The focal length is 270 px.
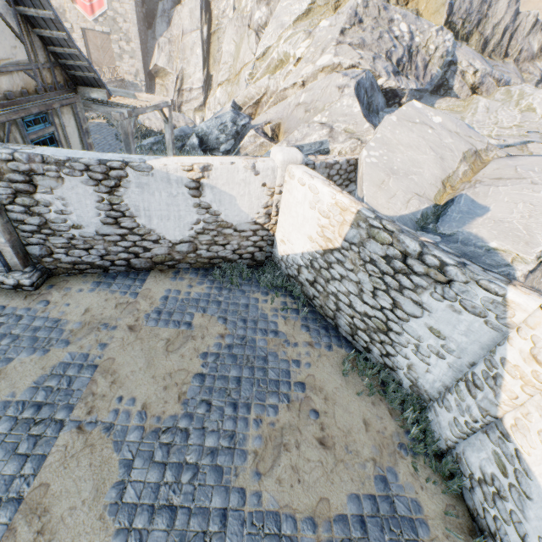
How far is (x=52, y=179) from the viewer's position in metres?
5.43

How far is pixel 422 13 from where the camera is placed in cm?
1908

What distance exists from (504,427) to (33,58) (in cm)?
1140

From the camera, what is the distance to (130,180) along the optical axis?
5.83 meters

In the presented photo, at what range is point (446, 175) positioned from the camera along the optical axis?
21.8ft

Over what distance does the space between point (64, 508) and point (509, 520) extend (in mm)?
5922

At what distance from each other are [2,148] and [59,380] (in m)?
4.39

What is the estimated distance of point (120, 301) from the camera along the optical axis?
6.45 metres

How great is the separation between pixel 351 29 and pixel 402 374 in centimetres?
1595

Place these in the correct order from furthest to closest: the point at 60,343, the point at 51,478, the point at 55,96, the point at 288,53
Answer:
the point at 288,53, the point at 55,96, the point at 60,343, the point at 51,478

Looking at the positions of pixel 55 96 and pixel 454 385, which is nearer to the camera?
pixel 454 385

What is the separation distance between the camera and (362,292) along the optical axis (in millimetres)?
5711

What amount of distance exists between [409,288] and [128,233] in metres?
6.30

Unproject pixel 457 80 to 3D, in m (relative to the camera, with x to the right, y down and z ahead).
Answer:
(11.28, -11.49, 16.38)

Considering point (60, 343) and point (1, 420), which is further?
point (60, 343)

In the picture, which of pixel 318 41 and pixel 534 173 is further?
pixel 318 41

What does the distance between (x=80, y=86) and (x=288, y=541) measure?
11.1 m

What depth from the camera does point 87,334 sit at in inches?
224

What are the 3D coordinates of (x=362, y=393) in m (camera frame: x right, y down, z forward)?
(1.85, 2.47, 5.46)

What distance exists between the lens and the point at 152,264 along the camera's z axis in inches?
289

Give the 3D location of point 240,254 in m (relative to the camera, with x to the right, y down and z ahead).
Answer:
(-0.86, -0.48, 7.80)

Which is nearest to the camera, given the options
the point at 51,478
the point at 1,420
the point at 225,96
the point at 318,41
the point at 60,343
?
the point at 51,478

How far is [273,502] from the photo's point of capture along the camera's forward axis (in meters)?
3.97
